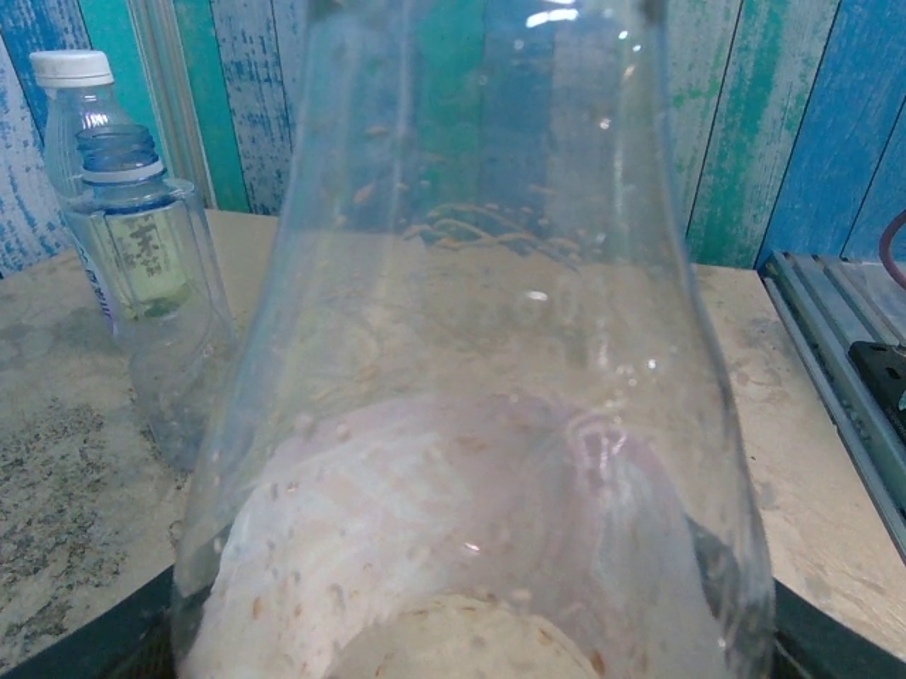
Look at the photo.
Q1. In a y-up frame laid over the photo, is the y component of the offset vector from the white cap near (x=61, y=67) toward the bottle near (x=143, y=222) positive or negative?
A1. negative

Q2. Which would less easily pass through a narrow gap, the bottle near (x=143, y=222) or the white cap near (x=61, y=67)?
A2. the bottle

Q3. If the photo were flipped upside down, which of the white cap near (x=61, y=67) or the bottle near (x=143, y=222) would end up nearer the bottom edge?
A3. the white cap

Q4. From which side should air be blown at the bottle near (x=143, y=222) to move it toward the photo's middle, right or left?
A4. left

